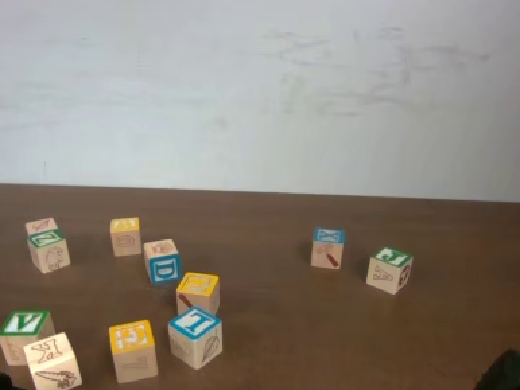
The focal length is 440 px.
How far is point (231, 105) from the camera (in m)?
0.590
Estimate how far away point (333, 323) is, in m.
0.384
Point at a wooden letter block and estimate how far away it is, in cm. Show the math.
Location: (132, 343)
Edge pixels: (128, 323), (139, 378)
Size in the image = sqrt((139 - 128)**2 + (378 - 323)**2) = 56 px
Real size ~ 4.2 cm
Distance from the camera = focal length * real size / size in the image = 440 * 4.2 / 56 = 33.0 cm
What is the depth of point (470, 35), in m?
0.517
